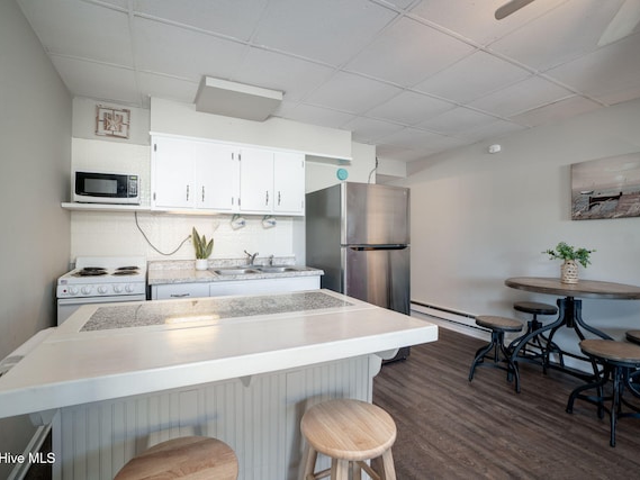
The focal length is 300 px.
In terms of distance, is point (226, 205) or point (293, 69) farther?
point (226, 205)

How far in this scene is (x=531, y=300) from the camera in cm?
339

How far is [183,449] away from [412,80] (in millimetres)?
2750

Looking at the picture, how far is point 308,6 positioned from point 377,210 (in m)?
1.92

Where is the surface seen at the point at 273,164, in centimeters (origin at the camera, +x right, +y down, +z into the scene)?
(-50, -81, 319)

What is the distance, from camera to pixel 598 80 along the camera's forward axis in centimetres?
242

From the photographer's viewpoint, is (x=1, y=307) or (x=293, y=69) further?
(x=293, y=69)

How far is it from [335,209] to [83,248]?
7.85 feet

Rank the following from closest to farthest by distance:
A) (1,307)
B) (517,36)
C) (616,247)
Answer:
(1,307) < (517,36) < (616,247)

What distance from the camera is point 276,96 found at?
103 inches

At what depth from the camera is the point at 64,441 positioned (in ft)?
3.21

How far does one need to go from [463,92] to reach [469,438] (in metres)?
2.68

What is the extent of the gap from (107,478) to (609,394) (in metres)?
3.43

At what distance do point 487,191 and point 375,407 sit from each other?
11.6 feet

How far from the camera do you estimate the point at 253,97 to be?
258 cm

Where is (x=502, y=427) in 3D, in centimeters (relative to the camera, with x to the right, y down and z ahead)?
(123, 127, 204)

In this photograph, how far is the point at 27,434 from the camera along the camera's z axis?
64.2 inches

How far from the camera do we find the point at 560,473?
1647mm

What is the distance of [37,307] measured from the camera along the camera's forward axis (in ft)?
6.15

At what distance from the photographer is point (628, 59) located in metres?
2.14

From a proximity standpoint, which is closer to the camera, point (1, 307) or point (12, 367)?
point (12, 367)

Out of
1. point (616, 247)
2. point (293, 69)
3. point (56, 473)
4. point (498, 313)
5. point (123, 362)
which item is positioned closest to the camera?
point (123, 362)

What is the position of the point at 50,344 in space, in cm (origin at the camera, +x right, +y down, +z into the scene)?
(-77, 30, 83)
